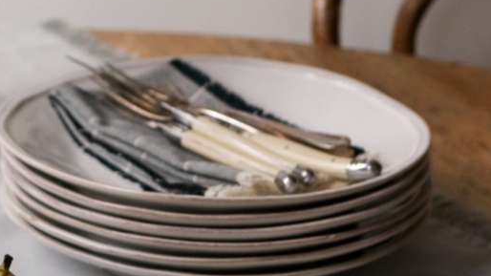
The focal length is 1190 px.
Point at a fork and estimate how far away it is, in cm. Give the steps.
Location: (226, 135)
Edges: (74, 60), (375, 175)
Apparent span = √((375 - 74)² + (175 - 60)²) = 322 px
Physical span ≈ 20.3 cm
Distance = focal length · physical span / apparent span = 1190 · 20.3 / 322 = 75.0 cm
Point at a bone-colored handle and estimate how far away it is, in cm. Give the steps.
Location: (272, 148)
Edges: (190, 125), (347, 171)
Apparent span = √((347 - 190)² + (171 - 125)²) = 164 px
Physical span ≈ 10.0 cm
Distance = focal length · physical span / apparent span = 1190 · 10.0 / 164 = 72.6 cm
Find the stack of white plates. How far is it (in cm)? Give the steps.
Location: (221, 224)
Edges: (3, 201), (427, 182)
Apparent span = √((427 - 3)² + (201 - 182)²) = 424 px
Physical span ≈ 23.8 cm
Distance = focal length · physical span / apparent span = 1190 · 23.8 / 424 = 66.8 cm
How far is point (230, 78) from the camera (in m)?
0.885
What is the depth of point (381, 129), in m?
0.798
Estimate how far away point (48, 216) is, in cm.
68.0
